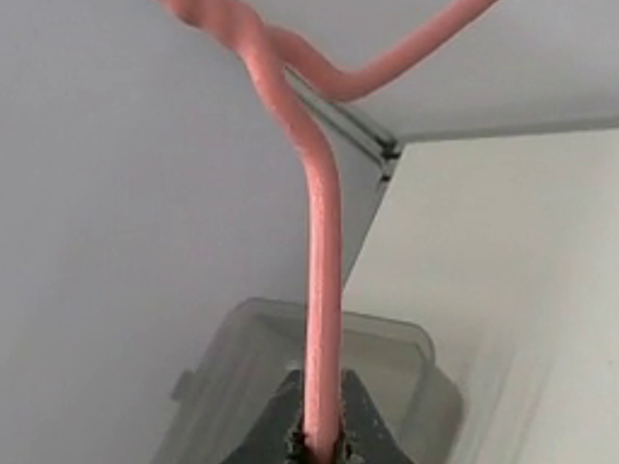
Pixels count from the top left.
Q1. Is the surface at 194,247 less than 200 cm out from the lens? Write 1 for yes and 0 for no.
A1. 1

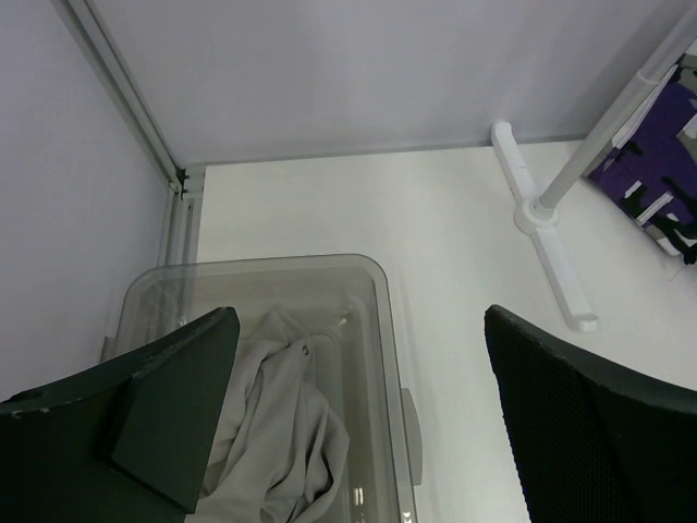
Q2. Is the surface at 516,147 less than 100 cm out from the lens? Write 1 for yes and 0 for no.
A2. 1

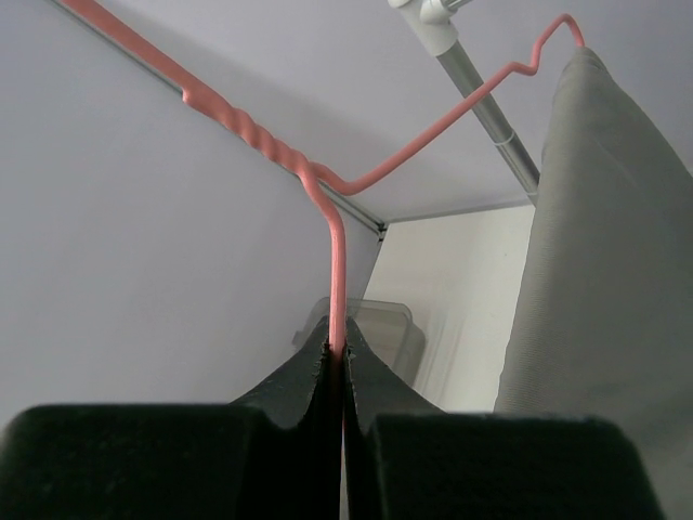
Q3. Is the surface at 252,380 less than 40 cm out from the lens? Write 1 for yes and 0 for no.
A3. 0

